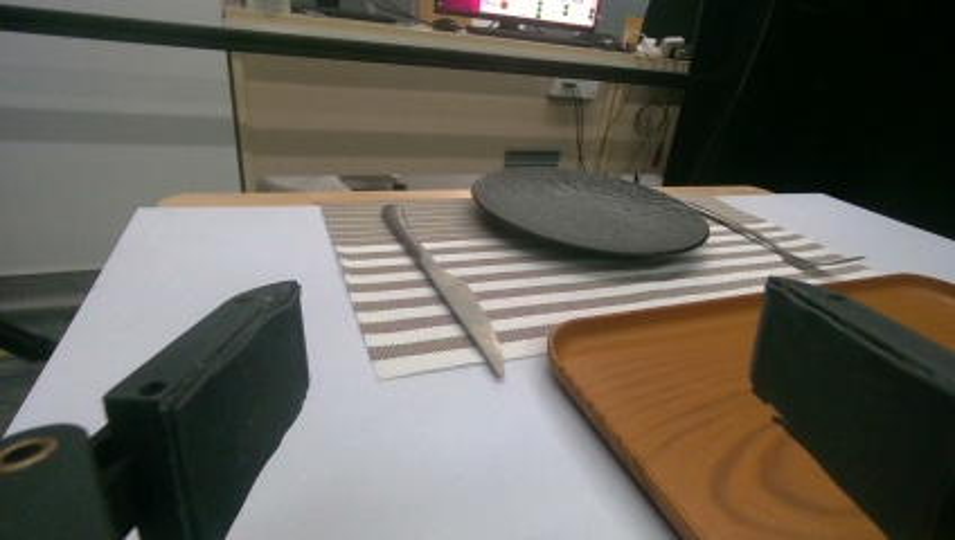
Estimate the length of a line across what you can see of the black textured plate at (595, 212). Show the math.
True span ≈ 20.1 cm
Opposite edges: (475, 185), (705, 237)
Apparent span = √((705 − 475)² + (237 − 185)²) = 236 px
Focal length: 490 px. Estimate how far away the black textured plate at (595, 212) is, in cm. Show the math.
Depth = focal length × true span / apparent span = 490 × 20.1 / 236 = 41.7 cm
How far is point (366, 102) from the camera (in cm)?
137.6
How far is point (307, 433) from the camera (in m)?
0.198
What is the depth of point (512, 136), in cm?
159.9
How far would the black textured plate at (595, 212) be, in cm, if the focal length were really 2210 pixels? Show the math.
Depth = focal length × true span / apparent span = 2210 × 20.1 / 236 = 188.2 cm
